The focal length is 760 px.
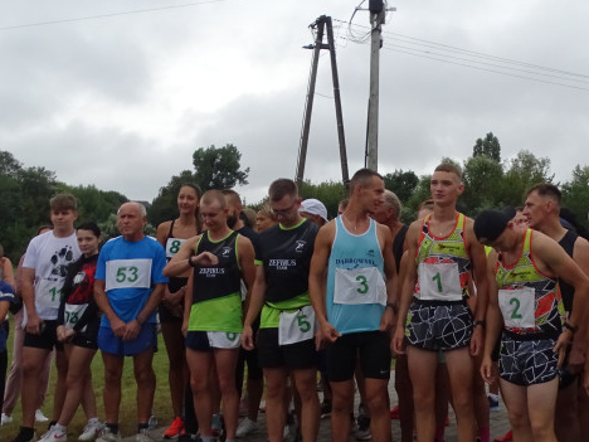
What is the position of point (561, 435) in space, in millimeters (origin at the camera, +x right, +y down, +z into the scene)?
(1797, 1438, 4963)

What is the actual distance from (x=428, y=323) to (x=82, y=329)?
3.24m

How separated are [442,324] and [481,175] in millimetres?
64903

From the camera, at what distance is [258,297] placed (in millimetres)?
5913

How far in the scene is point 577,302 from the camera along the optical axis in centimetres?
456

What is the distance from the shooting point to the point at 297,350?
561 centimetres

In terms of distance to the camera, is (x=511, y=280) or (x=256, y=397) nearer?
(x=511, y=280)

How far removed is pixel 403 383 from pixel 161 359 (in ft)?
24.5

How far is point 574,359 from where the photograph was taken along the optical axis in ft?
15.6

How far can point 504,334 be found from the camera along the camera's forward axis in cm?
473

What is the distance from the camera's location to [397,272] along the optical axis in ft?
18.9

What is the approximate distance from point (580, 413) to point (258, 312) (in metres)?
2.51

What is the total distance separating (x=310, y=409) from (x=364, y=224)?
56.1 inches

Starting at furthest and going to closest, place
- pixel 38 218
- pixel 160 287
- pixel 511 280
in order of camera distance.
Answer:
1. pixel 38 218
2. pixel 160 287
3. pixel 511 280

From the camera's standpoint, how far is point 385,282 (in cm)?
555

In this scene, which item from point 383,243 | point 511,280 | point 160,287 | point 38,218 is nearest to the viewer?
point 511,280

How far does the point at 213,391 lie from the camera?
6.39m

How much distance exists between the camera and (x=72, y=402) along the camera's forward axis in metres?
6.77

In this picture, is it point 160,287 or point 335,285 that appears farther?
point 160,287

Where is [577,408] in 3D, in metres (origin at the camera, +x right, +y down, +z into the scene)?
(1.94, 1.29, 5.07)

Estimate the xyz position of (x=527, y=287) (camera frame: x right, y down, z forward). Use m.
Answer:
(1.44, 0.41, 4.57)

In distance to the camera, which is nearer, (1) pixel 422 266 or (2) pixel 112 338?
(1) pixel 422 266

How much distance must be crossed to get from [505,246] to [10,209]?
66.5 m
